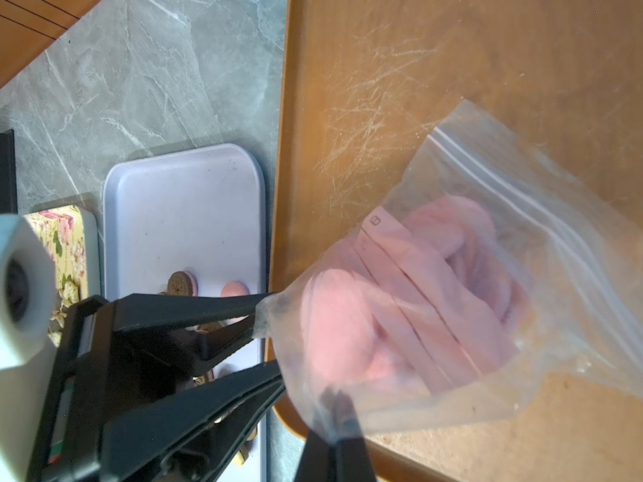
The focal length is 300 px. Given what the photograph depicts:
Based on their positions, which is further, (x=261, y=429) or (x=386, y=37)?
(x=261, y=429)

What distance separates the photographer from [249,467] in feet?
0.815

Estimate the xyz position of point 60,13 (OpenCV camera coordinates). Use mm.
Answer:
(-347, -283, 412)

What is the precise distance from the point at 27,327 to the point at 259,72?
0.205 m

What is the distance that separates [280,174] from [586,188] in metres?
0.175

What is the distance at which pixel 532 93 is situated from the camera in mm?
140

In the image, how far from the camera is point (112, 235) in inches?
13.42

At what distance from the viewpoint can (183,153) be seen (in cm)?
27.0

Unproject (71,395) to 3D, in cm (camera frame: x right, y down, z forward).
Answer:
(-10.3, 6.0, 12.7)

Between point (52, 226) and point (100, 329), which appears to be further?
point (52, 226)

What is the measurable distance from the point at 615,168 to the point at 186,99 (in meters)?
0.313

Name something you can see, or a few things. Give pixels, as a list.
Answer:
- ziploc bag (608, 304)

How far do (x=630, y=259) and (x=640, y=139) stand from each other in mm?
48

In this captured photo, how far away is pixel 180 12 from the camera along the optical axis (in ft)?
0.927

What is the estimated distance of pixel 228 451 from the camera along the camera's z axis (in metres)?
0.150

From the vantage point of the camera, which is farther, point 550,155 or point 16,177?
point 16,177

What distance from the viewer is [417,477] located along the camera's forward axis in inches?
6.78

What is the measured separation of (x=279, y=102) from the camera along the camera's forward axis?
0.695 feet
